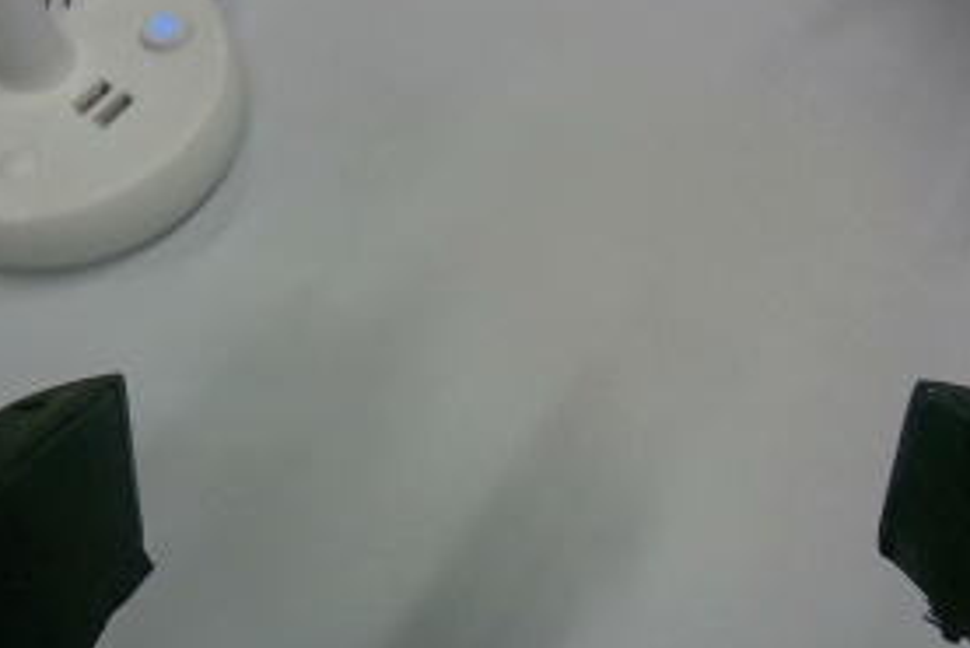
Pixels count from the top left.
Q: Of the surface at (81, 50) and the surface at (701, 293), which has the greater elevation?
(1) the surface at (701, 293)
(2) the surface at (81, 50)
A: 2
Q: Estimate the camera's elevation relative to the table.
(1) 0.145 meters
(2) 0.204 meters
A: 2
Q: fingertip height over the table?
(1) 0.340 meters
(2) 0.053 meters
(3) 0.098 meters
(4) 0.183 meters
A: 3
